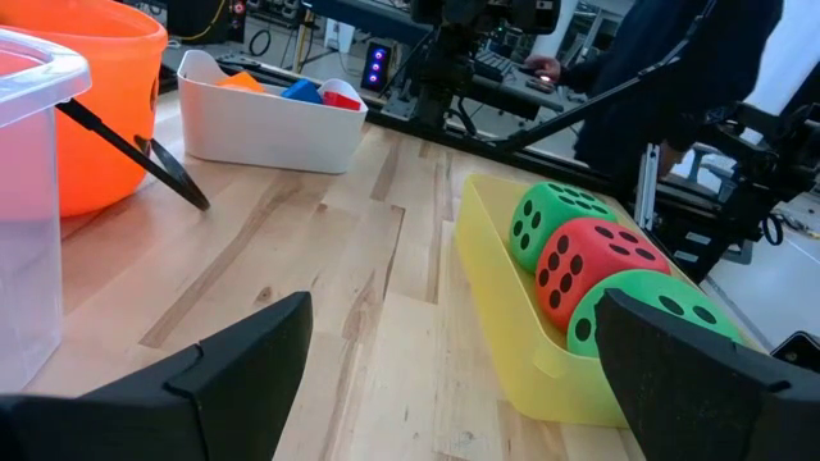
Find: distance between gripper tips and the dice @ <656, 288>. Use cm. Leave out the unit.
=> 23.2
What vertical correction in the tool frame aligns the tool tip with the white bin @ <254, 128>, in cm?
=> 1.2 up
I want to know how far the white bin @ <254, 128> is from the camera. Use cm. Leave out the unit.
=> 43.7
how far is the white bin @ <254, 128> off the gripper centerline, left or right, in cm?
=> 18.0 left
